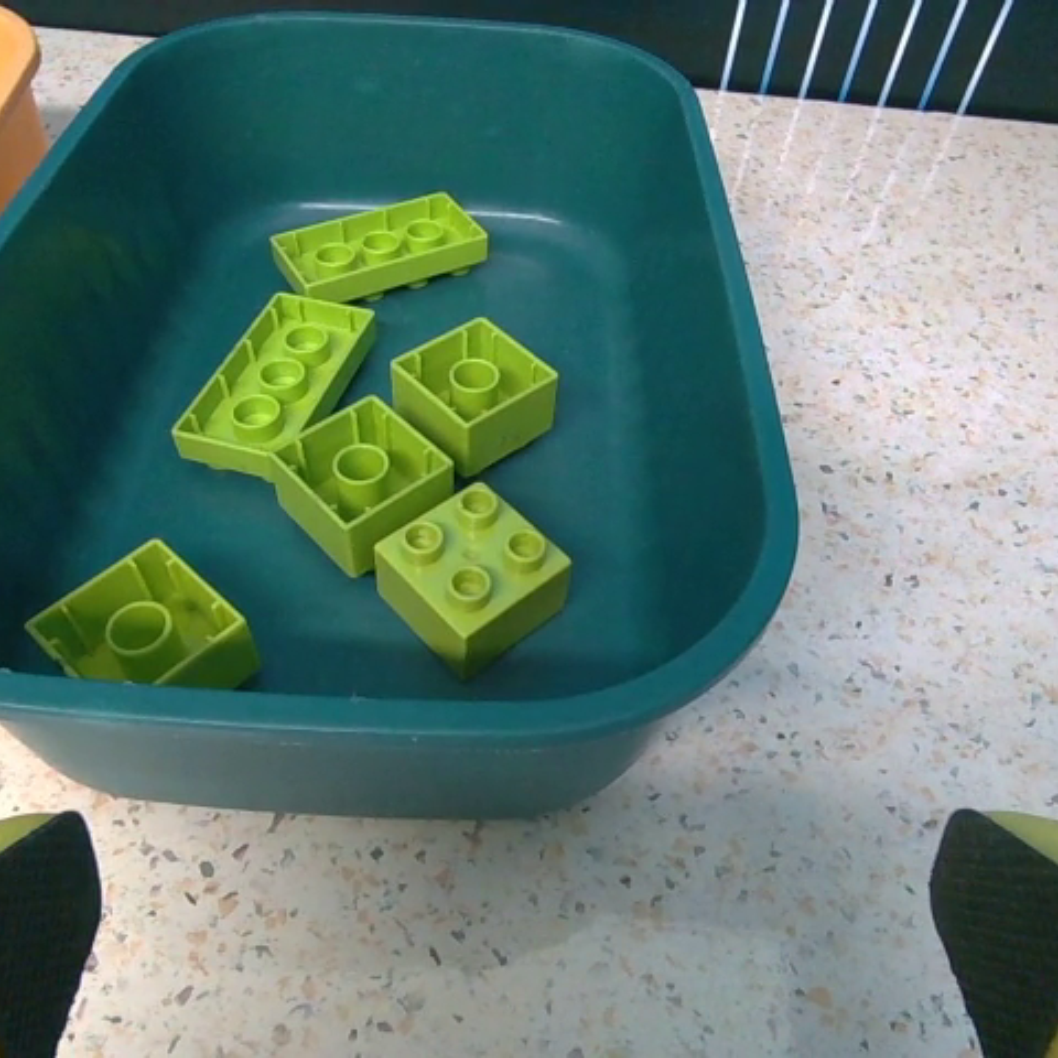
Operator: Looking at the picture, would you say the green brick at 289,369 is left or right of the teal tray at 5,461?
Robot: right
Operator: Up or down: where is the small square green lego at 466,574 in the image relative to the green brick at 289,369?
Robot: down
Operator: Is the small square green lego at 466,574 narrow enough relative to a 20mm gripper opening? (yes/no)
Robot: No
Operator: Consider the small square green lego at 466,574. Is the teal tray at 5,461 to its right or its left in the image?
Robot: left
